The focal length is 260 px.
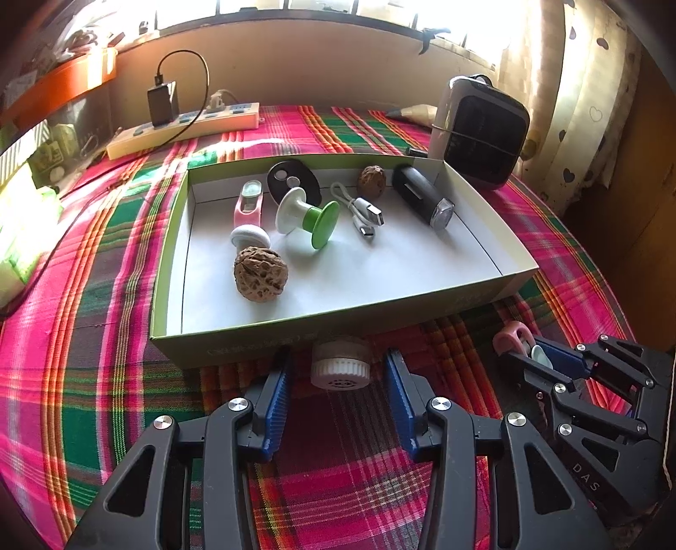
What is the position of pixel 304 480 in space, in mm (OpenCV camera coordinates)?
(-15, 86, 93)

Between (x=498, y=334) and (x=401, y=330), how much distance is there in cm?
6.4

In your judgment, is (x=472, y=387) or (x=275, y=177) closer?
(x=472, y=387)

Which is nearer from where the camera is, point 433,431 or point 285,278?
point 433,431

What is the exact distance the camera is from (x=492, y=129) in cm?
21.2

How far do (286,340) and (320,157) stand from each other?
15.1 centimetres

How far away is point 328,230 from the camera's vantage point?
0.166 meters

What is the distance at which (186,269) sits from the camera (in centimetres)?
14.7

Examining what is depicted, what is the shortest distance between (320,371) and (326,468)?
0.156 ft

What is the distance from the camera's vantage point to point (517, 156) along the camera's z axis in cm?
23.0

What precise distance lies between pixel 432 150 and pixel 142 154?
386 mm

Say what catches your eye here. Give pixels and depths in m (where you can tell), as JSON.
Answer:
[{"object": "walnut", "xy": [260, 274], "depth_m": 0.121}, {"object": "shallow green box", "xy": [270, 338], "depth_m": 0.107}, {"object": "charger", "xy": [163, 104], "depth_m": 0.240}, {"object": "white round cap", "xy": [341, 366], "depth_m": 0.102}, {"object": "black torch", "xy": [422, 197], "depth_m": 0.197}, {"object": "USB cable", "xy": [363, 212]}]

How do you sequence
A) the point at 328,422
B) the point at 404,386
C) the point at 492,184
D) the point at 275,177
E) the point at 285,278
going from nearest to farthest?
the point at 404,386 → the point at 328,422 → the point at 285,278 → the point at 275,177 → the point at 492,184

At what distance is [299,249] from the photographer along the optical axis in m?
0.171

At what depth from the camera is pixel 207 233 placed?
6.64 inches

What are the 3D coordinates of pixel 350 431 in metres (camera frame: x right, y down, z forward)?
(0.006, 0.067, 0.109)

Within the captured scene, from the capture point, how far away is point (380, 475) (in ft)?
0.319

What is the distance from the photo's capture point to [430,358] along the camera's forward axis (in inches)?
5.41
